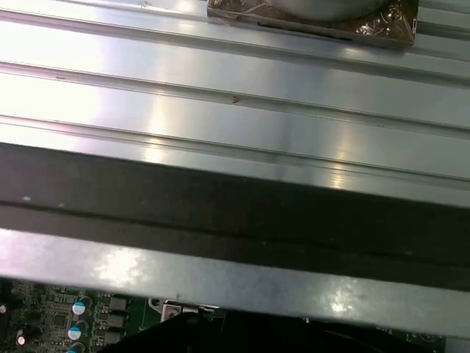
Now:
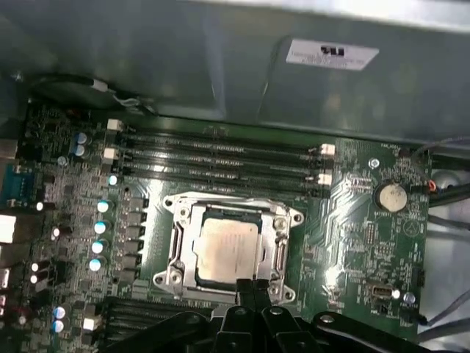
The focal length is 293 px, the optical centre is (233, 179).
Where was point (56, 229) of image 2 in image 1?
[21, 337]
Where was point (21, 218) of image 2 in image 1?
out of view
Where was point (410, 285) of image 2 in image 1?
out of view
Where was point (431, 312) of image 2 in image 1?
out of view
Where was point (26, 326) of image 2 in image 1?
out of view
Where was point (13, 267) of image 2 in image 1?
out of view
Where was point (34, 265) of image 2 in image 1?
out of view
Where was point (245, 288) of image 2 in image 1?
out of view
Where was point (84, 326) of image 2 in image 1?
out of view
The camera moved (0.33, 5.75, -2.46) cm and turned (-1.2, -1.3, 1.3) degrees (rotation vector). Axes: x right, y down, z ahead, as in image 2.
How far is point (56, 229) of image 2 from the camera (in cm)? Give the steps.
Match in image 1: (21, 337)
Lens distortion: small
Corrected for the turn = (21, 337) rotated by (1.2, 1.3, -1.3) degrees = (37, 331)
Shift in y = 331 - 229 = 102 px
Pixels from centre = 331 - 179 = 152 px
Depth = (focal length × move down - pixels from centre × move ahead) / shift = (293 × 5.75 - 152 × (-2.46)) / 102 = (1684.75 - (-373.92)) / 102 = 2058.67 / 102 = 20.2 cm
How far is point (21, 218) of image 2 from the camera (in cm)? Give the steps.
Match in image 1: out of view, so can't triangulate
Depth by eye ≈ 18.8 cm
